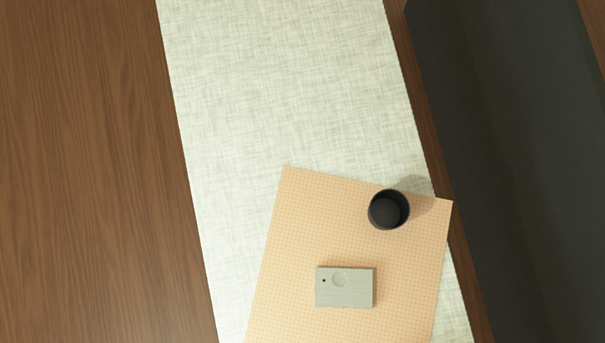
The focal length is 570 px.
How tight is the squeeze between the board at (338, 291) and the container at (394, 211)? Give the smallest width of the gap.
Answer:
~8.2 cm
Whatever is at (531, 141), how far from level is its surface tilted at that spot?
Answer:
~90 degrees
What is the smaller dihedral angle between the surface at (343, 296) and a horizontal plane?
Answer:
~0 degrees
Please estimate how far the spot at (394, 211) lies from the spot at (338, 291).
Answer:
~20.4 cm
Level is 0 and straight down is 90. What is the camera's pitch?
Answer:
~79 degrees
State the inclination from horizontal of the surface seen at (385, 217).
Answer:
~0 degrees
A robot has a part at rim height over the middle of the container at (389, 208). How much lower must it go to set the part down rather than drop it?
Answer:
~7.8 cm
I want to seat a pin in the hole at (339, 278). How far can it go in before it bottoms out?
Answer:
~0.7 cm
